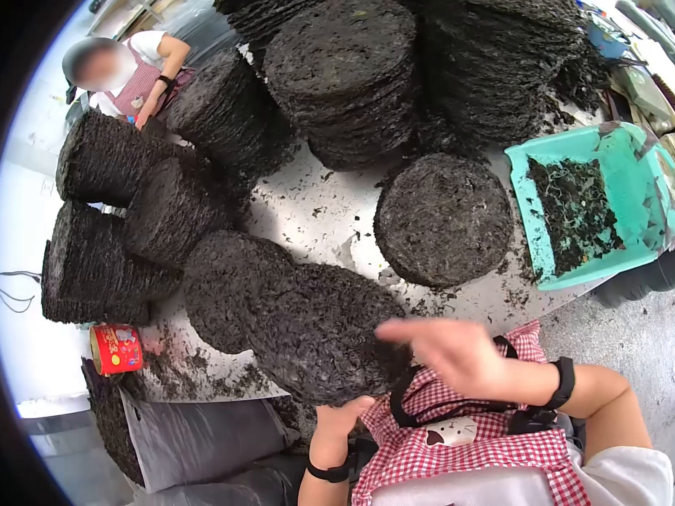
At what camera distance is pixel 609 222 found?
263 millimetres

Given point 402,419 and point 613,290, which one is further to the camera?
point 613,290

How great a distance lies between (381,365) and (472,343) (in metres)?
0.101

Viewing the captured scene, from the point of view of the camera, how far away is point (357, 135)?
1.226 ft

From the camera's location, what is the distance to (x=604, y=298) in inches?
24.98

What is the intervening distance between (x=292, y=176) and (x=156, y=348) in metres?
0.635

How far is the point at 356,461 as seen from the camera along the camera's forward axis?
28.8cm

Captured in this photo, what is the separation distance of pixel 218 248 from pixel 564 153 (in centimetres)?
62.9

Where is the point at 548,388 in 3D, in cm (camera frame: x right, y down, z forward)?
(22.4, 15.2, 18.3)

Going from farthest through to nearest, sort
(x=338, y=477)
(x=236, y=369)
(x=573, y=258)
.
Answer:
(x=236, y=369)
(x=573, y=258)
(x=338, y=477)

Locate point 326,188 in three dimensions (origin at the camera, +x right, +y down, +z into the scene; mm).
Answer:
(-22, -119, 470)

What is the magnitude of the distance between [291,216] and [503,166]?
15.58 inches

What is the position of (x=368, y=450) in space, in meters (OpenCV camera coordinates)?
(0.031, 0.291, 0.299)

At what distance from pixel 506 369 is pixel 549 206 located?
29.6cm

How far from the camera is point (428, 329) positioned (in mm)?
214

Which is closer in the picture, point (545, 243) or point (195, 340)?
point (545, 243)

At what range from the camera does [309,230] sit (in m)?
0.466

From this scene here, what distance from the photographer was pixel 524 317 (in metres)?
0.327

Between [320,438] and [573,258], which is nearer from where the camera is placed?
[320,438]

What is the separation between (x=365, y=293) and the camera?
33.7 centimetres

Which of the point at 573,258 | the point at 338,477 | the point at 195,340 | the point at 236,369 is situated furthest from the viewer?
the point at 195,340

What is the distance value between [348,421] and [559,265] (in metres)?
0.395

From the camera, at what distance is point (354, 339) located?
268 millimetres
